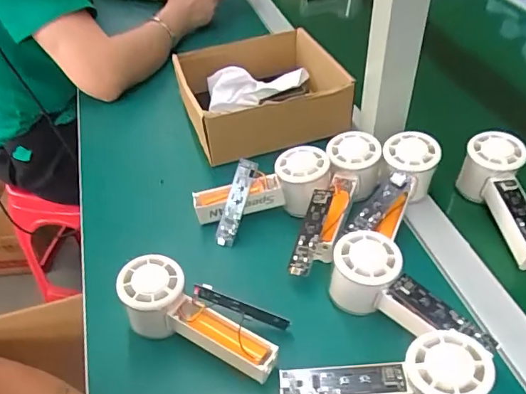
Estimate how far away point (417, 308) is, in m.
0.382
